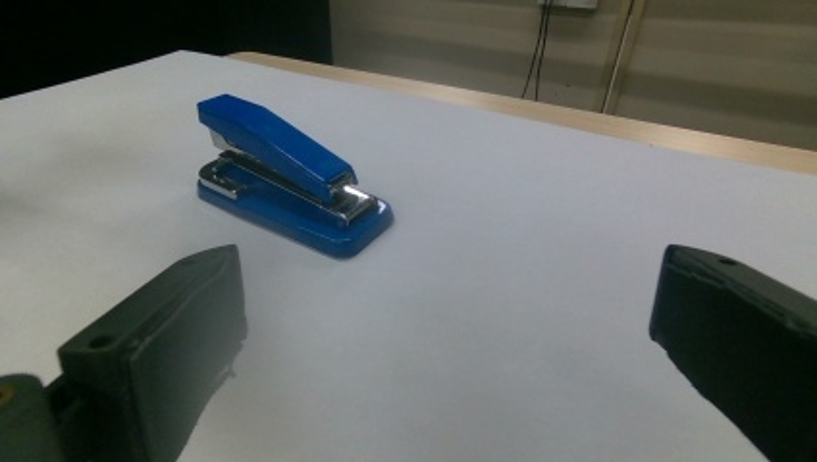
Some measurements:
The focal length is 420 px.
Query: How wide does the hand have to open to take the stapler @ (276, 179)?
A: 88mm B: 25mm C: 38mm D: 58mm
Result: D
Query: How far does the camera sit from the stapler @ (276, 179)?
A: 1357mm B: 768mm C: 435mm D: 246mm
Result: D
